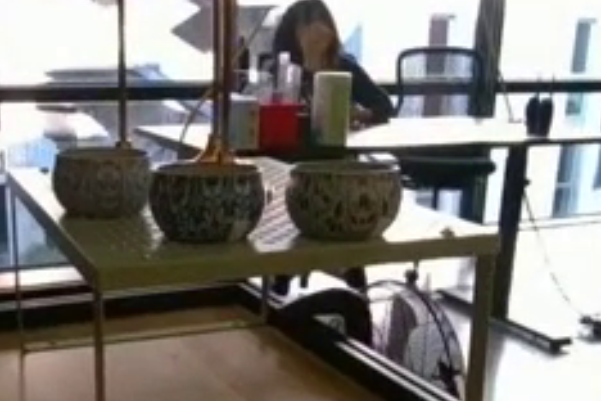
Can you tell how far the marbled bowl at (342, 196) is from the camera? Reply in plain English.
Looking through the camera, the marbled bowl at (342, 196) is about 16.8 in away.

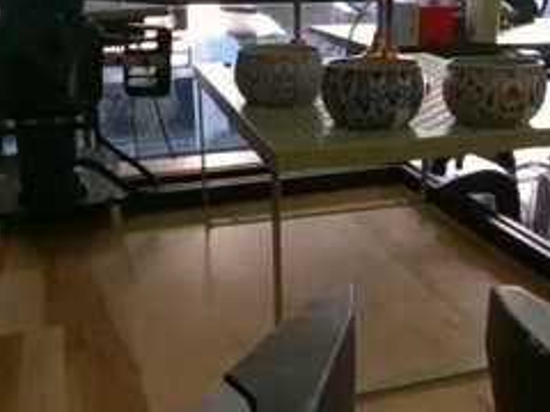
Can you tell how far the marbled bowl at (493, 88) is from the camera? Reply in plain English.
Looking through the camera, the marbled bowl at (493, 88) is about 16.8 in away.

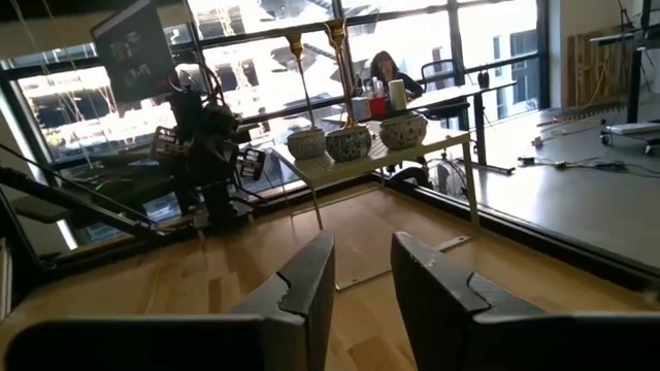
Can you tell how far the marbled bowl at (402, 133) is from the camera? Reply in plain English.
Looking through the camera, the marbled bowl at (402, 133) is about 16.8 in away.

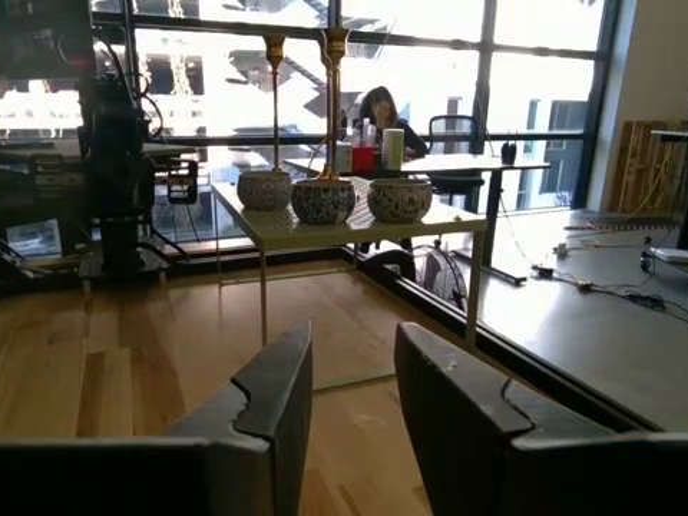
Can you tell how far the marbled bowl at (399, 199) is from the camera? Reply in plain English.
Looking through the camera, the marbled bowl at (399, 199) is about 16.8 in away.

